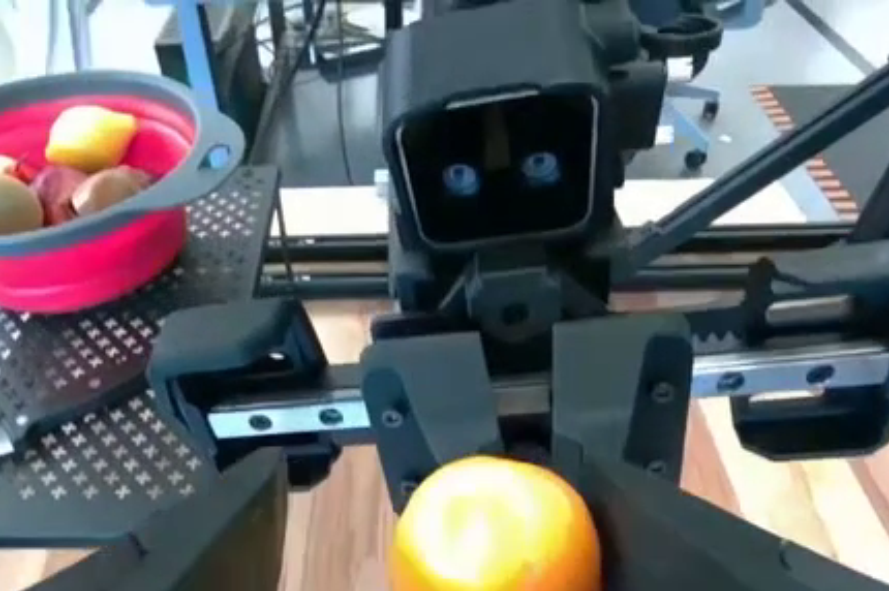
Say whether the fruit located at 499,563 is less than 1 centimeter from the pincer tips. no
